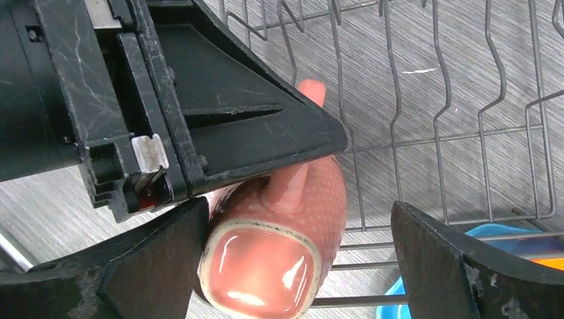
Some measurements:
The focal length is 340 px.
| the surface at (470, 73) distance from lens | 25.6 centimeters. |
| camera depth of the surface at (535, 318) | 5.5 centimeters. |
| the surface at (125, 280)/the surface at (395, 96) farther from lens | The surface at (395, 96). |
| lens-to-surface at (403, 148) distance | 26.9 centimeters. |
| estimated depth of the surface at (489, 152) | 25.1 centimeters. |
